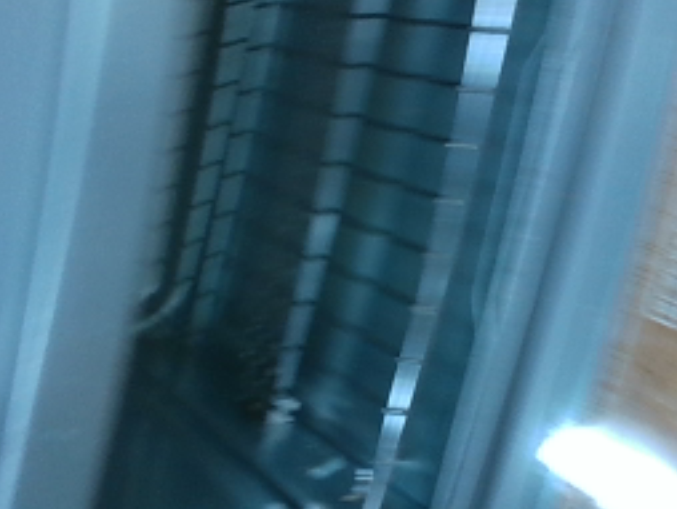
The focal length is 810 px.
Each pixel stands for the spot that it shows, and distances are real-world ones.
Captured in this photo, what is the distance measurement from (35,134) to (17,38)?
0.099 ft

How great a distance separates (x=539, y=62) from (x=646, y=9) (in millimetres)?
41

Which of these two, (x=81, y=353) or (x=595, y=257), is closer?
(x=81, y=353)

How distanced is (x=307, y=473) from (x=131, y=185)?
0.539ft

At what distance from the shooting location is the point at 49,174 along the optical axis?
20.5 cm

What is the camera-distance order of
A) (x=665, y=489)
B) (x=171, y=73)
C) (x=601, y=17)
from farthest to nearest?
(x=665, y=489) → (x=601, y=17) → (x=171, y=73)

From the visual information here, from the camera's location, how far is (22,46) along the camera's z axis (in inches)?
8.54

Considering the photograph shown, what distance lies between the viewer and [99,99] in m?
0.199

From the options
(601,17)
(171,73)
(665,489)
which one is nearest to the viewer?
(171,73)

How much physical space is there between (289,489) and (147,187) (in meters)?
0.151

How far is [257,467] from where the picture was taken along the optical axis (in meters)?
0.320

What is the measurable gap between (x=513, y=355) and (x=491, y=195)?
5.9 cm

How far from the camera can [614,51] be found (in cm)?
28.0

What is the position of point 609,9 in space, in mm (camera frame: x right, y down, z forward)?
(92, -83, 276)

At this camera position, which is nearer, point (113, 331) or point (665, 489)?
point (113, 331)

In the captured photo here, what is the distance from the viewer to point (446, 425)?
311mm

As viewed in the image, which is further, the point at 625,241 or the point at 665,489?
the point at 665,489

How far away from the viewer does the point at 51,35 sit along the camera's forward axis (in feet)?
0.669

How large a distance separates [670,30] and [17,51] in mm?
209

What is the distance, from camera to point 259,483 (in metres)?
0.308

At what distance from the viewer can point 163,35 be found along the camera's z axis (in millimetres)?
199

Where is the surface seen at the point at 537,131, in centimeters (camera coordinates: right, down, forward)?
(6.7, -4.2, 27.5)

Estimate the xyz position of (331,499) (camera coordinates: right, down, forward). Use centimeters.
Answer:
(-0.2, 9.3, 31.0)
